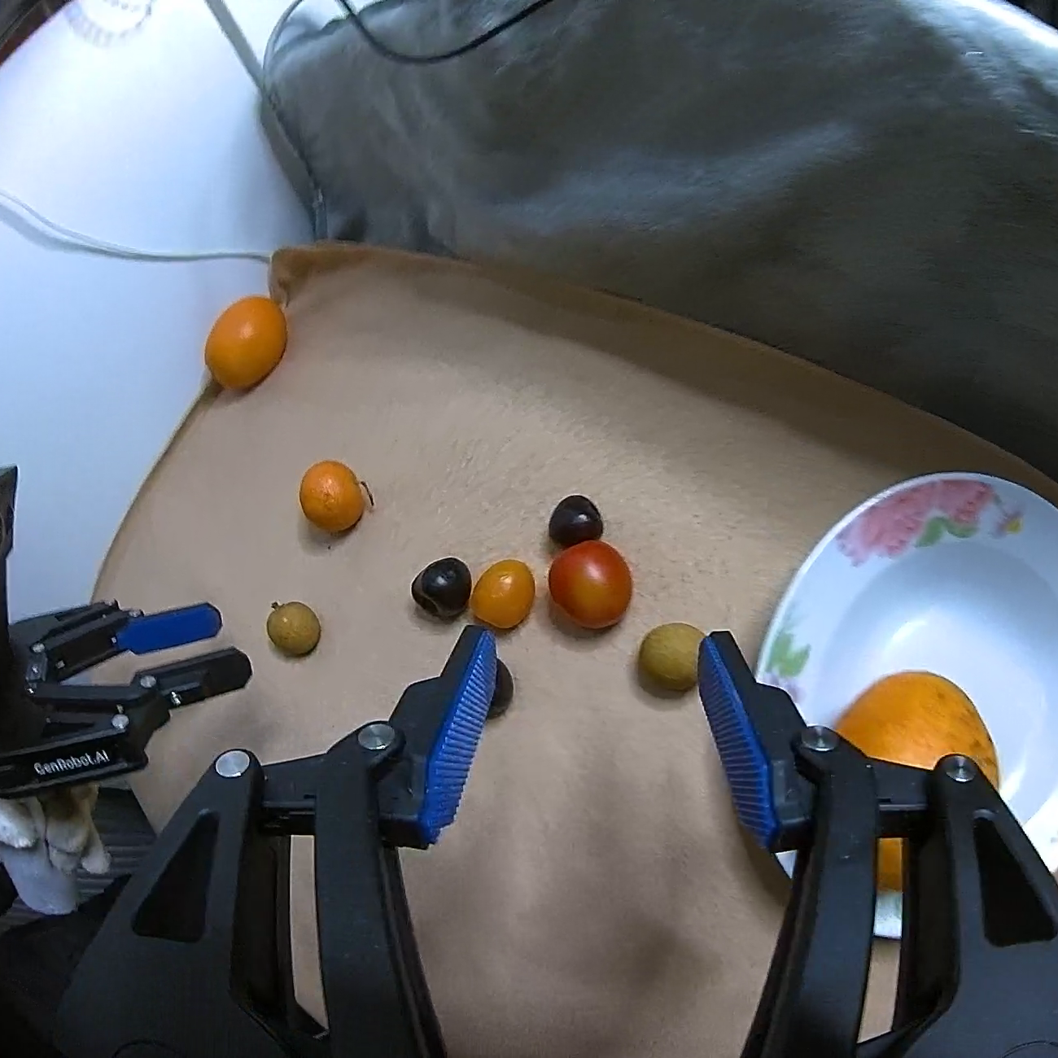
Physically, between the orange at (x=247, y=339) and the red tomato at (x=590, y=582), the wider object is the orange.
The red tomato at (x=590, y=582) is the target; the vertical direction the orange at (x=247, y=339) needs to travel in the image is down.
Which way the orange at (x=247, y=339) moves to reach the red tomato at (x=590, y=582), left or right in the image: right.
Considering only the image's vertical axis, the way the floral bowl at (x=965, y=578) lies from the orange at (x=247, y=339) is down.
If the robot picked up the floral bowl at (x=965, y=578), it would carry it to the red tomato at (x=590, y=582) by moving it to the left in the frame.
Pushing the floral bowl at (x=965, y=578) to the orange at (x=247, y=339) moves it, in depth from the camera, farther
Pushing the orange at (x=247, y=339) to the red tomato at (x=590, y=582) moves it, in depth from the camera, closer
